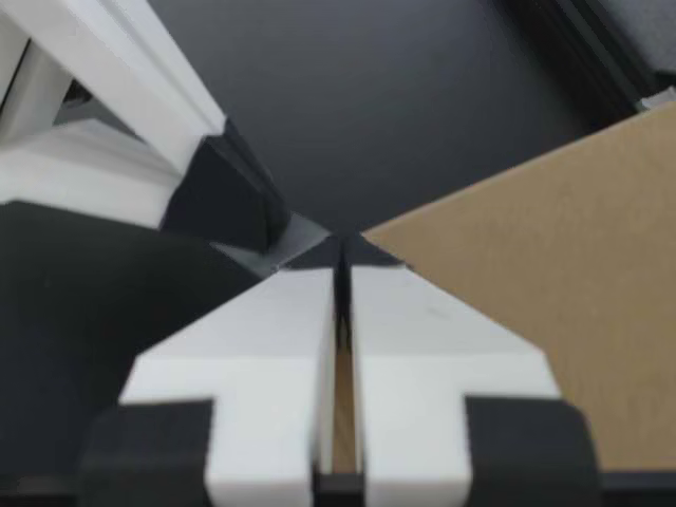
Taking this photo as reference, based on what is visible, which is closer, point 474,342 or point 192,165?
point 474,342

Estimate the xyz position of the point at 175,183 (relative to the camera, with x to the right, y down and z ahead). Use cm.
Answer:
(-3.3, -1.7, 13.9)

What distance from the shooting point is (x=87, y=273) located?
28.2 centimetres

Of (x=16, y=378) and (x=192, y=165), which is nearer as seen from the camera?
(x=192, y=165)

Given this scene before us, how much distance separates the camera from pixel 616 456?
0.137 meters

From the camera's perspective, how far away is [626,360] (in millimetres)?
141

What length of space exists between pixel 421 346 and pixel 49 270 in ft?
0.811

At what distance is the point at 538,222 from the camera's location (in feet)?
0.485

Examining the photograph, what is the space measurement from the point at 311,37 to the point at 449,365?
11.56 inches

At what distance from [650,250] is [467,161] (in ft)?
0.554

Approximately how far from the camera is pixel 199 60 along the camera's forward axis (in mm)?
324

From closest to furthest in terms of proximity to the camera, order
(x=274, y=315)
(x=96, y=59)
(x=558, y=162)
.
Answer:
(x=274, y=315) → (x=96, y=59) → (x=558, y=162)

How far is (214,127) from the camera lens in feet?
0.444

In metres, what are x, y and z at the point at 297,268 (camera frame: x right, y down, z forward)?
(-0.006, 0.001, 0.104)

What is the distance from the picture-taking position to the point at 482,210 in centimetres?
14.8

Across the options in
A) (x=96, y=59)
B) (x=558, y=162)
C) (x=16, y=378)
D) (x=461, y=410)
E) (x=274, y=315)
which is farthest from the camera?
(x=16, y=378)

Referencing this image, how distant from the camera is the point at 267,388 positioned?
0.064 metres

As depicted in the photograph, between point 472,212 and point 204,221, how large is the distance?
0.058 meters

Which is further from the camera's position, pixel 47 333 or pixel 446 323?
pixel 47 333

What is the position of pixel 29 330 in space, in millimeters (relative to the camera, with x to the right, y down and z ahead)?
(-124, 27, 272)

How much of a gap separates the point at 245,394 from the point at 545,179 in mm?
108

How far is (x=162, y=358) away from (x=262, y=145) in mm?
251

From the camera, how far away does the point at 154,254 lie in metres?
0.285
